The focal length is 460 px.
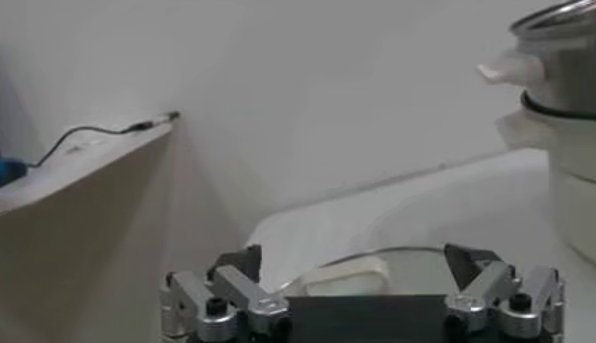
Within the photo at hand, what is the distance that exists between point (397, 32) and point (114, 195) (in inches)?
23.10

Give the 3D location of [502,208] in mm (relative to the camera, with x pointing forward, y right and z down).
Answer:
(557, 255, 46)

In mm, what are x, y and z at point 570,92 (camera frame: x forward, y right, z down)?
(336, 211, -61)

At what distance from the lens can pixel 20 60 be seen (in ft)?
2.722

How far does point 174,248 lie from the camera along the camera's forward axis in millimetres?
890

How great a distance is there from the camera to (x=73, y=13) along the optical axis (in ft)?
2.571

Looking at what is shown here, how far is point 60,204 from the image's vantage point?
903mm

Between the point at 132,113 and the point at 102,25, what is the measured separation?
0.154 meters

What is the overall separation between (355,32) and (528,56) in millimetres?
374

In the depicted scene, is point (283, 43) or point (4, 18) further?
point (4, 18)

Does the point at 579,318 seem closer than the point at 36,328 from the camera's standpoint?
Yes

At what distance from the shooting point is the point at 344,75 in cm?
73.2

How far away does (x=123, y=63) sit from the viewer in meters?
0.795

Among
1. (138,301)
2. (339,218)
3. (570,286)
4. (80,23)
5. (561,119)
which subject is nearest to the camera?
(561,119)

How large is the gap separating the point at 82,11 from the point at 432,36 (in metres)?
0.581

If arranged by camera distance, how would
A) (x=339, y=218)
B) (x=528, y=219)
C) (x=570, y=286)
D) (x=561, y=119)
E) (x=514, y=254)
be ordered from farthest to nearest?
(x=339, y=218), (x=528, y=219), (x=514, y=254), (x=570, y=286), (x=561, y=119)

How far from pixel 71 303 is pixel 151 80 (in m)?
0.498

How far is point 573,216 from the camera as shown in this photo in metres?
0.391

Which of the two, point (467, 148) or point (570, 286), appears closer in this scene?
point (570, 286)

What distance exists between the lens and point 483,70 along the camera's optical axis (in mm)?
398

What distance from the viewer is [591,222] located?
36.6 cm

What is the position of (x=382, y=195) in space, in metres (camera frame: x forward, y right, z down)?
(0.724, 0.135, 0.038)

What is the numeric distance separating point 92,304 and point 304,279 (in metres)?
0.683
